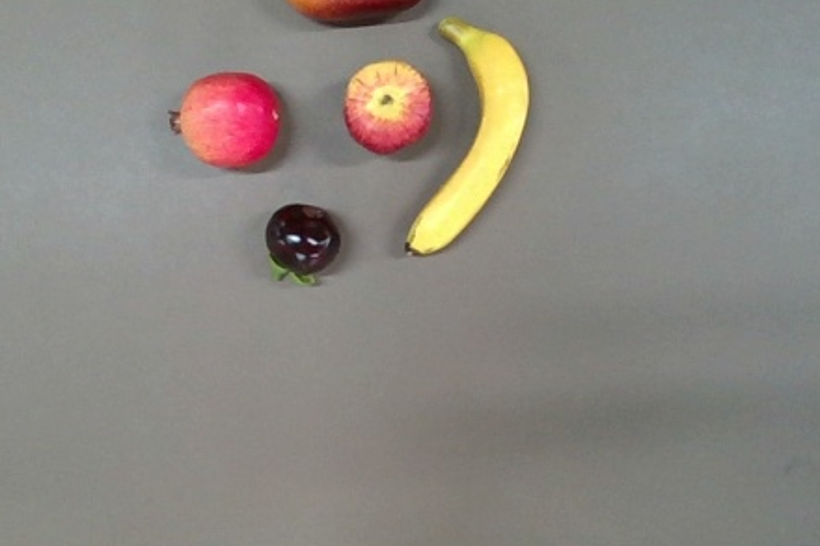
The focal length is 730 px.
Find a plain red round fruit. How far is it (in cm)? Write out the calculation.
Location: (228, 120)
Opposite edges: (195, 82), (266, 153)
Apparent size = √((266 − 195)² + (153 − 82)²) = 100 px
Actual size ≈ 7.6 cm
Distance from the camera = focal length × actual size ÷ apparent size = 730 × 7.6 ÷ 100 = 55.5 cm
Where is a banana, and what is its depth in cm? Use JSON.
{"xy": [498, 69], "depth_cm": 56.0}
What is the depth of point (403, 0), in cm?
55.7
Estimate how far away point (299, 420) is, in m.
0.652
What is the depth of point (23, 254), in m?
0.644
